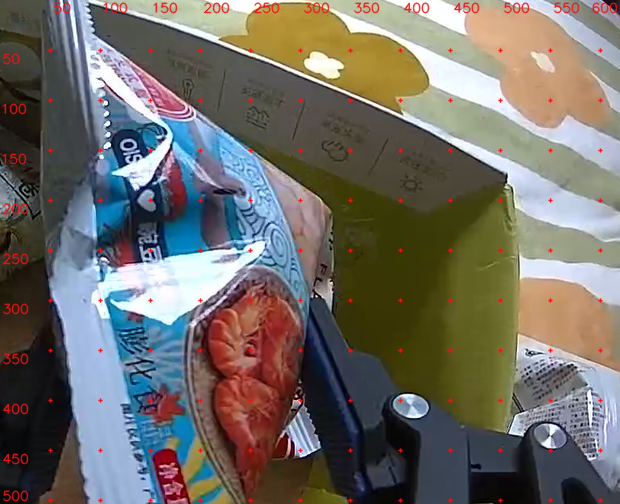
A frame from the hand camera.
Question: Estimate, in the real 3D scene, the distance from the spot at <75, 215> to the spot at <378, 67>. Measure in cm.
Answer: 61.9 cm

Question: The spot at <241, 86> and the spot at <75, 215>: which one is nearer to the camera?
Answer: the spot at <75, 215>

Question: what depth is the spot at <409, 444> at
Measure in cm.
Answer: 7.7 cm

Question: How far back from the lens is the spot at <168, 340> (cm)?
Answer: 7.9 cm

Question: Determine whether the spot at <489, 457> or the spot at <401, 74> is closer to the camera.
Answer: the spot at <489, 457>

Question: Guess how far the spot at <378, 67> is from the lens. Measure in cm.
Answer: 63.2 cm

